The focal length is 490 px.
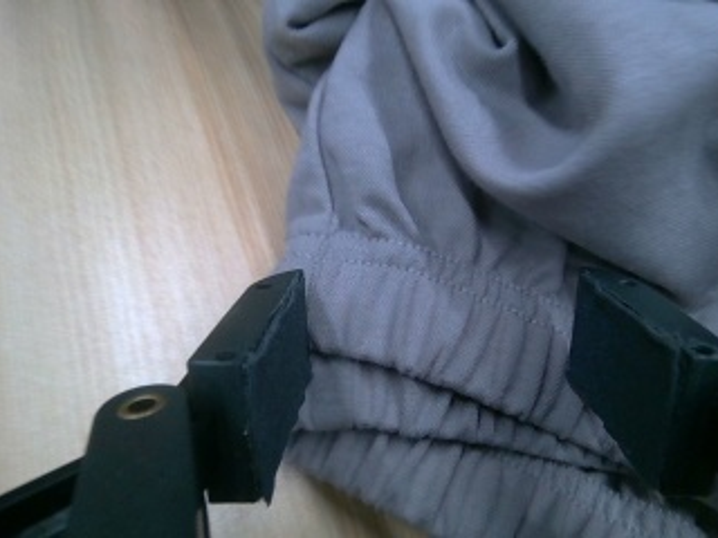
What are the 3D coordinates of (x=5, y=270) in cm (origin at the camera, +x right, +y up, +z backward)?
(-9.5, 0.0, -13.9)

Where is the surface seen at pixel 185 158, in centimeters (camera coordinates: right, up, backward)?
(-5.6, 3.6, -16.2)

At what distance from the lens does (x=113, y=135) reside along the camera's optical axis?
0.167m

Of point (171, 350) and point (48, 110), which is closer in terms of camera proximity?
point (171, 350)

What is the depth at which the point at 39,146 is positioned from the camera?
0.164m

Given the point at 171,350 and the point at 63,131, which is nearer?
the point at 171,350

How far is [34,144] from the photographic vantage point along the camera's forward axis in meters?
0.164

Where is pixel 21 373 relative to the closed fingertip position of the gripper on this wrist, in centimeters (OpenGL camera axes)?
(-10.1, -1.9, -1.5)

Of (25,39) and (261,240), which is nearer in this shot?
(261,240)

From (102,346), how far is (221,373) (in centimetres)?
8.0

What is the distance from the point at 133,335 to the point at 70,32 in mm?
130

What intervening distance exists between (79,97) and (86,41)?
1.14 inches

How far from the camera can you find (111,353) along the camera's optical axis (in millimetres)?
128

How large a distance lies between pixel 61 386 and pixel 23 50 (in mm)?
132

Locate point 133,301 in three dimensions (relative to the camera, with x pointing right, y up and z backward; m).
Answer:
(-0.059, -0.009, -0.135)

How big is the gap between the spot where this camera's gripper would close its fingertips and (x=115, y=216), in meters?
0.101

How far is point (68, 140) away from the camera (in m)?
0.165

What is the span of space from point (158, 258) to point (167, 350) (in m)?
0.027

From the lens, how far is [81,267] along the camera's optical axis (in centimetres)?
13.9

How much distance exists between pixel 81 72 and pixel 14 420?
0.122 m

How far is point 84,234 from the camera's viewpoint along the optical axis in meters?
0.147

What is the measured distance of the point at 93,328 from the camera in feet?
0.430

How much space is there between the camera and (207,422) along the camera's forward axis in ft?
0.215
